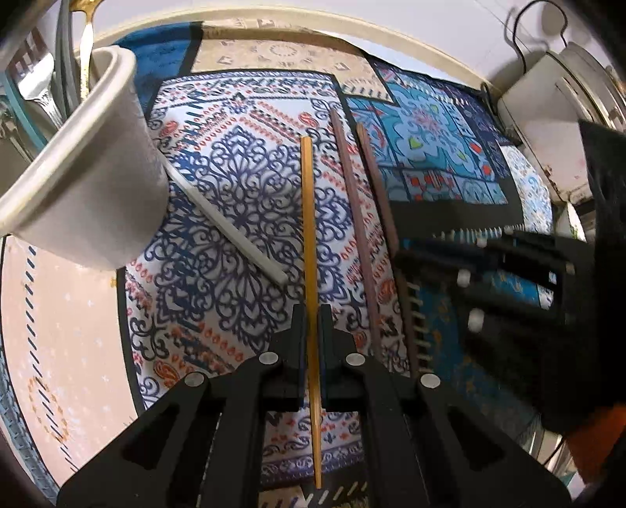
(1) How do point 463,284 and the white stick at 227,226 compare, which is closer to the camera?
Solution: Point 463,284.
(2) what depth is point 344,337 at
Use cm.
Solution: Approx. 9.4cm.
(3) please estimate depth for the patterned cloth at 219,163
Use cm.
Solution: Approx. 14.2cm.
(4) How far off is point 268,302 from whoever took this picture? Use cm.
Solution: Approx. 12.7cm.
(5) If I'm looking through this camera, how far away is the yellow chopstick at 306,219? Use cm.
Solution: Approx. 14.0cm.
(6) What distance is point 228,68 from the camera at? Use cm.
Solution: Approx. 17.1cm.
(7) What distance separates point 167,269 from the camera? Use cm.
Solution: Approx. 11.7cm.
